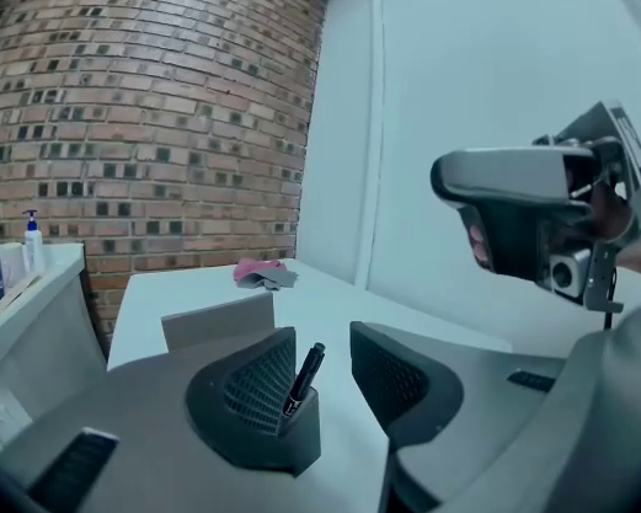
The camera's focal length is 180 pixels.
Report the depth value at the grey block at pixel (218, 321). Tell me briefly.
It's 110 mm away.
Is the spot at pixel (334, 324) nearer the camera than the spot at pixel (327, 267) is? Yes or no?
Yes.
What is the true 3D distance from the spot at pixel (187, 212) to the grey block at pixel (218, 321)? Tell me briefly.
Around 627 mm.
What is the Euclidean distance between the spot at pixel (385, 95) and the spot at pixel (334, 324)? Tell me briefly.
About 695 mm, straight-line.
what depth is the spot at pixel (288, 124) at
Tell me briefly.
Looks like 692 mm.
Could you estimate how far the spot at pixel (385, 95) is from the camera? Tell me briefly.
458 mm from the camera.
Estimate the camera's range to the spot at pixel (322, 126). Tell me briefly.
Looks like 684 mm.
